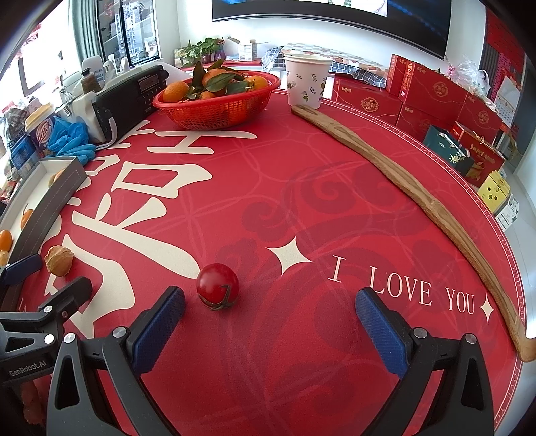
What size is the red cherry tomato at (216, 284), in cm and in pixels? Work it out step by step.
True span ~ 2.4 cm
Edge pixels: (211, 263), (222, 308)
Span in pixels = sqrt((222 - 211)**2 + (308 - 263)**2) = 46 px
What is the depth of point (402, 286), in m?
0.116
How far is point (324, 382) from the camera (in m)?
0.086
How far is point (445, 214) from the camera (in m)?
0.145
